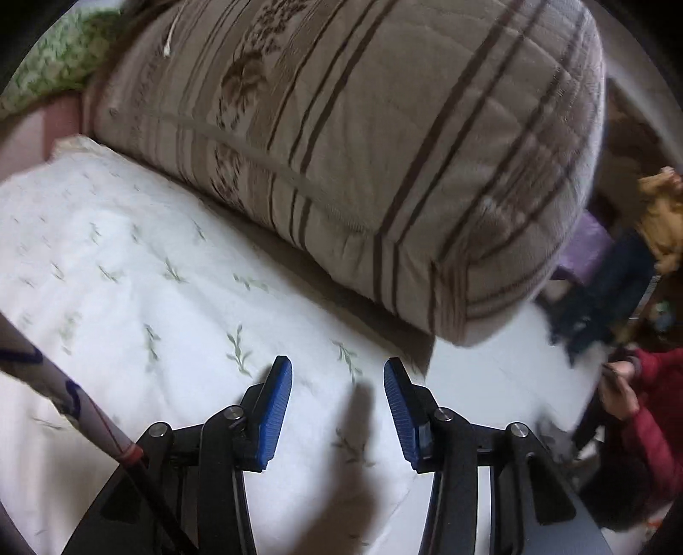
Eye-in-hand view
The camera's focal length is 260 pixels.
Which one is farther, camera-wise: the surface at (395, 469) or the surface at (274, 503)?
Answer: surface at (395, 469)
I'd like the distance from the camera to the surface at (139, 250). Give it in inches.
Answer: 5
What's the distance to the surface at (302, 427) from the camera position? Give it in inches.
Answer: 4
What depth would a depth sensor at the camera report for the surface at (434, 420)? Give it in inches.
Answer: 3
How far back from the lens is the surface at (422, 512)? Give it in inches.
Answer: 3
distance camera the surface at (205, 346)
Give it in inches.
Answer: 4
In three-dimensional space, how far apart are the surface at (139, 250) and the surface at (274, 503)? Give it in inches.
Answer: 6
